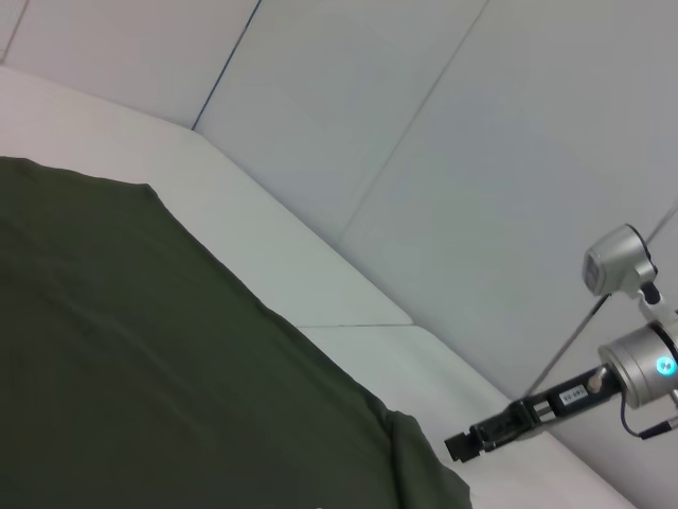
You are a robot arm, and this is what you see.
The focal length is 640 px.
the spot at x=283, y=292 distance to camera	30.0 in
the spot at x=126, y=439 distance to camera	15.5 in
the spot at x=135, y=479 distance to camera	14.5 in
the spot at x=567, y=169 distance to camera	34.4 in
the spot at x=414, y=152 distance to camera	39.0 in
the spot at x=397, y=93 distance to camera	39.8 in
